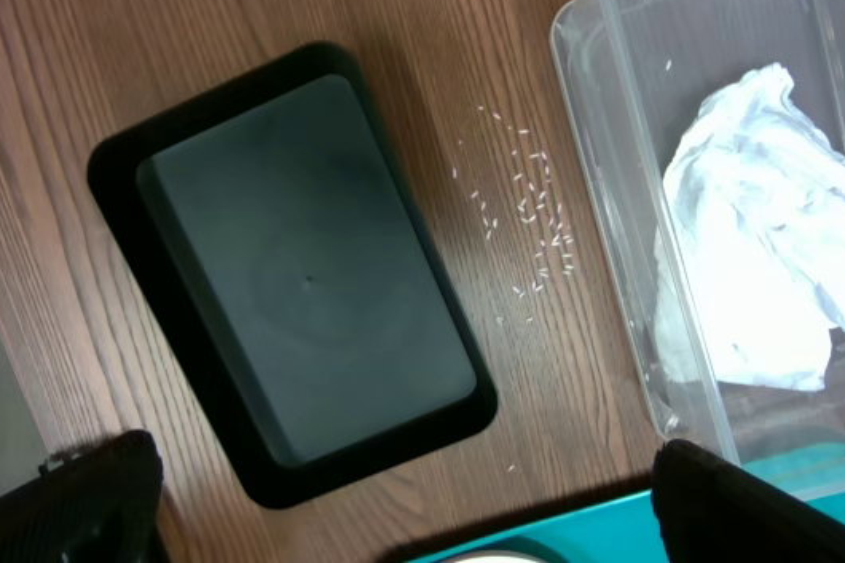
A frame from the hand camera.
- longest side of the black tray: 286 millimeters.
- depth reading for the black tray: 364 millimeters.
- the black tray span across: 191 millimeters.
